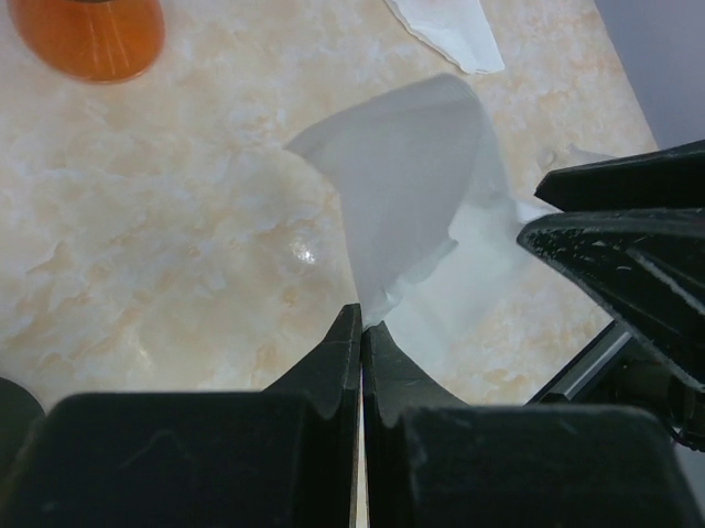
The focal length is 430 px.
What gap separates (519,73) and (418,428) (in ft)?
1.675

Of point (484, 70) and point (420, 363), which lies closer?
point (420, 363)

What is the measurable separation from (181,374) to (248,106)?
208 millimetres

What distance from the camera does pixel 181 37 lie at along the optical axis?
320mm

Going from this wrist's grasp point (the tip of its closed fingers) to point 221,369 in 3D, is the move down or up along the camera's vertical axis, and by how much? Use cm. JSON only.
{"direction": "down", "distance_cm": 5.6}

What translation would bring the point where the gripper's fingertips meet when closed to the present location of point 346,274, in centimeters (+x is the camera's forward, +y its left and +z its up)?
(20.7, 1.1, 1.1)

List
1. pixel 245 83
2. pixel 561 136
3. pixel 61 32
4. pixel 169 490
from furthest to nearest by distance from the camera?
pixel 561 136, pixel 245 83, pixel 61 32, pixel 169 490

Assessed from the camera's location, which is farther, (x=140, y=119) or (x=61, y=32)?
(x=140, y=119)

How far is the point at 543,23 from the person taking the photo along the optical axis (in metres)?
0.486

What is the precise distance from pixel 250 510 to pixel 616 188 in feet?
0.599

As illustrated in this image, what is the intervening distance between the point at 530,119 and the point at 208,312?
0.382 meters

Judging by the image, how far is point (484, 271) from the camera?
0.415m

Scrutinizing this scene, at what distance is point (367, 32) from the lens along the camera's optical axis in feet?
1.273

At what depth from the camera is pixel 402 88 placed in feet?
1.350

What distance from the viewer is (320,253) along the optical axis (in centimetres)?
34.8

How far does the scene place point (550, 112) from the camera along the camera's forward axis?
1.558 feet

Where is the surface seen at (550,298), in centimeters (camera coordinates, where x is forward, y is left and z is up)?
(44.6, -20.0, -3.5)

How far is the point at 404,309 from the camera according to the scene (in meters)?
0.373

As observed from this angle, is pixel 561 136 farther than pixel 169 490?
Yes

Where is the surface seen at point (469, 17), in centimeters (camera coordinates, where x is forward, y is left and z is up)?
(43.5, -11.4, 25.3)

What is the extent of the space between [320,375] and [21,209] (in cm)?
28.0

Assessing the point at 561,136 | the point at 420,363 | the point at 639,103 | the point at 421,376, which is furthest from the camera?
the point at 639,103

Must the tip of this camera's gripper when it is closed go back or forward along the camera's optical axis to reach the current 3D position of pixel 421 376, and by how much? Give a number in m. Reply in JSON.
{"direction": "back", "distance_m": 0.062}

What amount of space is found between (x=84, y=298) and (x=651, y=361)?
52.8cm

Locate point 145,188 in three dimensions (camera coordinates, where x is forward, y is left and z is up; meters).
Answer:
(0.300, 0.149, 0.053)

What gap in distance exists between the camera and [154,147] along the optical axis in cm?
30.5

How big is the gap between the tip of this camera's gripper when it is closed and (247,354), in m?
0.193
